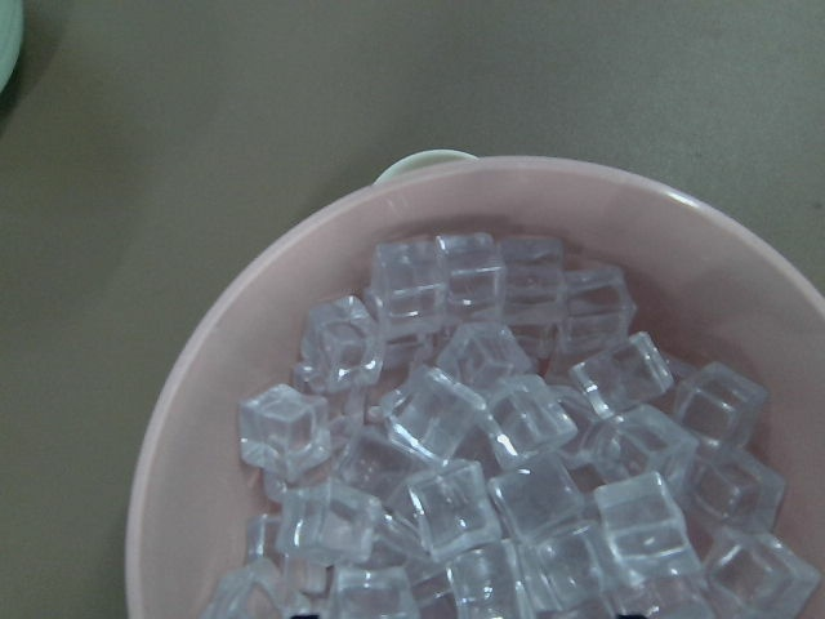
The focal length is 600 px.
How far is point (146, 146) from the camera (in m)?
0.27
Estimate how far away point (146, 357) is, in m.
0.26
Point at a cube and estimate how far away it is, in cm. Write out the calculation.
Pixel: (456, 519)
Opposite edges: (439, 469), (466, 549)
Size in pixels = sqrt((466 - 439)^2 + (549 - 469)^2) = 84 px
Real size: about 2.5 cm
Depth = focal length * real size / size in pixels = 600 * 2.5 / 84 = 17.9 cm
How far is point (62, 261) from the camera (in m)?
0.27
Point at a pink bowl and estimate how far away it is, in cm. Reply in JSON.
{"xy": [719, 297], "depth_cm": 17.6}
